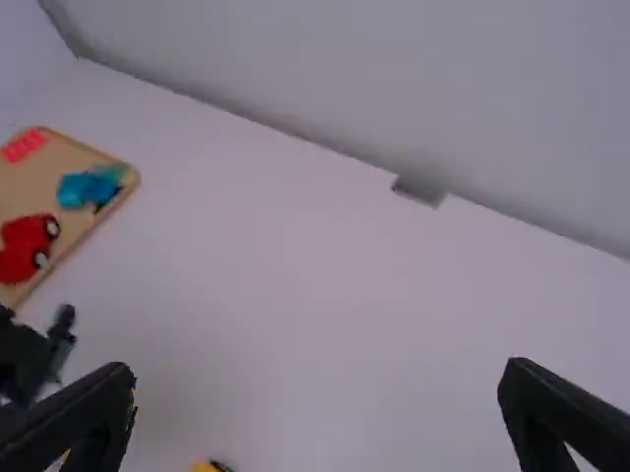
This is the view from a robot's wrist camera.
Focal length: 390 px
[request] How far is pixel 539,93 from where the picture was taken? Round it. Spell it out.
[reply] Thirty-six centimetres
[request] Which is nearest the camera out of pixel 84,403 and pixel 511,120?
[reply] Pixel 84,403
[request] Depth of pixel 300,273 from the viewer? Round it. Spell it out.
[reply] Forty-five centimetres
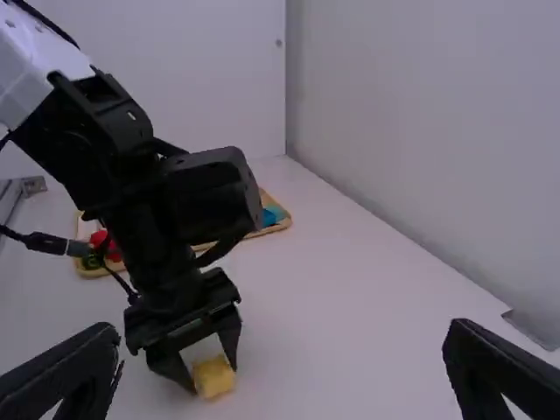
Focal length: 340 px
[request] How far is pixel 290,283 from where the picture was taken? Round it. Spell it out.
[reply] Fifty-one centimetres
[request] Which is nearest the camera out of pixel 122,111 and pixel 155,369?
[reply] Pixel 122,111
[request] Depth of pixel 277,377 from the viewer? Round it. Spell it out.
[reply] Thirty-seven centimetres
